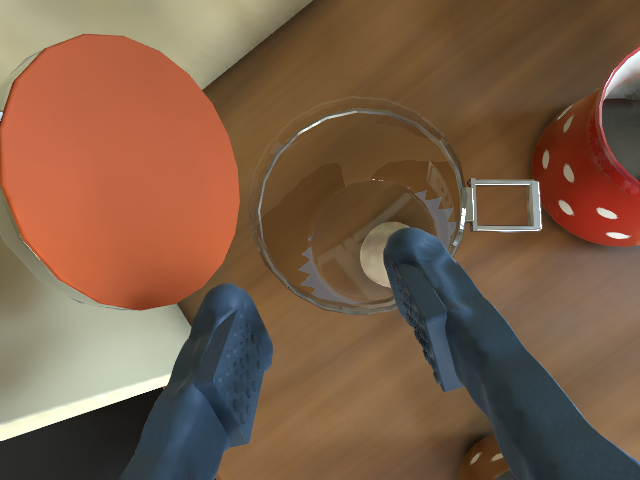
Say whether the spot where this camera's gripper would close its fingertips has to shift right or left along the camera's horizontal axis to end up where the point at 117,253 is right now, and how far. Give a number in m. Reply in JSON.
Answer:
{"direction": "left", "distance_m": 0.068}

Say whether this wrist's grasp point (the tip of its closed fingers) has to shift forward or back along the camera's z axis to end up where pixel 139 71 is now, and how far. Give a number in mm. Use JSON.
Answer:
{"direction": "forward", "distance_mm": 22}

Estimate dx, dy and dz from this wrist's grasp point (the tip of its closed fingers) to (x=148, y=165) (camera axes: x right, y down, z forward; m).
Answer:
(-0.063, -0.045, 0.022)

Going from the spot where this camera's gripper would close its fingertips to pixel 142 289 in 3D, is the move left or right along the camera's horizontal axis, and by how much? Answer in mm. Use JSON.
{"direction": "left", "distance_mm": 63}

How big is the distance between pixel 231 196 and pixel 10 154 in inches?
3.43

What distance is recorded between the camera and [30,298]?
208 mm

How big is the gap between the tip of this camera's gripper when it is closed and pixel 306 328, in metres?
0.190

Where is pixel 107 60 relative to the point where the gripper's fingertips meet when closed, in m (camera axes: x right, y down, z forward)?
(-0.072, -0.077, 0.011)

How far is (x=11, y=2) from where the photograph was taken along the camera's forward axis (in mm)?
222

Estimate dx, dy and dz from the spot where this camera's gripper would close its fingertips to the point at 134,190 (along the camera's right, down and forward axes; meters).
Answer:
(-0.065, -0.035, 0.017)

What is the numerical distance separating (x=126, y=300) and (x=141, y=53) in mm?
87

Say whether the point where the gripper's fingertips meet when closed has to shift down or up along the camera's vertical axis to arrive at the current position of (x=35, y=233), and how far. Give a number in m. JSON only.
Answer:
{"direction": "up", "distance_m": 0.020}

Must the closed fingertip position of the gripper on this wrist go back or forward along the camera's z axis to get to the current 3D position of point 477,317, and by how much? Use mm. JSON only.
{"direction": "back", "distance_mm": 44}

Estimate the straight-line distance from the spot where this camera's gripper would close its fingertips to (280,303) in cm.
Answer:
19.5

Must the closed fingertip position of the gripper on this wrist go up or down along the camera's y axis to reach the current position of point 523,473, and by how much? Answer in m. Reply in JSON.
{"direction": "down", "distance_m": 0.018}

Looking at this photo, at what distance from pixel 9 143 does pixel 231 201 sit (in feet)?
0.287

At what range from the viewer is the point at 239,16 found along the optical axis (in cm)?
32.1

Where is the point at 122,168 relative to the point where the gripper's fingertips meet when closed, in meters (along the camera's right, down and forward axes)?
(-0.068, -0.042, 0.013)

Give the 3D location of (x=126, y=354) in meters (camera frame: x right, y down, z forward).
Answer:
(-0.106, 0.063, 0.243)

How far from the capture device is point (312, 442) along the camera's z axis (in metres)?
0.306
